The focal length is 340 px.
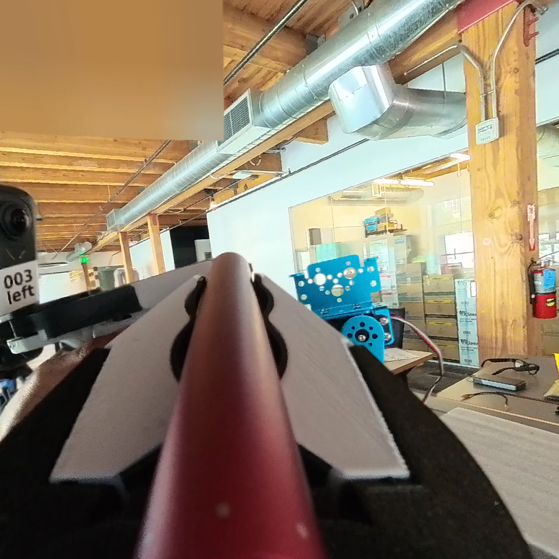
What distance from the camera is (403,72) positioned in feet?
9.63

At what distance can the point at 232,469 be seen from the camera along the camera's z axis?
0.05m

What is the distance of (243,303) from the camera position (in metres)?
0.10

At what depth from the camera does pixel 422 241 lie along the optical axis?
4607mm

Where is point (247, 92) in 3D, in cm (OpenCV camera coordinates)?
(-34.0, -169.5, 333.7)

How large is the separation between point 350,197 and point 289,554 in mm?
5492

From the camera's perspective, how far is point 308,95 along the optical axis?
304.0 cm

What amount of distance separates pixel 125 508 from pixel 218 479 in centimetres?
2.1

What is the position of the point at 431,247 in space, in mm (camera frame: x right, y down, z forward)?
(1792, -337, 4518)

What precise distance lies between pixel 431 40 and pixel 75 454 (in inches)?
129.89

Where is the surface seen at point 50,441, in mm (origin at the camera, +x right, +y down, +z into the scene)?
(-46, 33, 60)

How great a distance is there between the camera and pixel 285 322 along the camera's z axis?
0.10 m

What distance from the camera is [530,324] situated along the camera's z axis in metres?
2.46

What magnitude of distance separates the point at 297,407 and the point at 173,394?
0.093ft

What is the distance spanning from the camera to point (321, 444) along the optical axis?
6.7cm

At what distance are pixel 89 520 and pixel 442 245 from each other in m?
4.80

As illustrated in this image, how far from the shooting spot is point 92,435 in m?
0.06
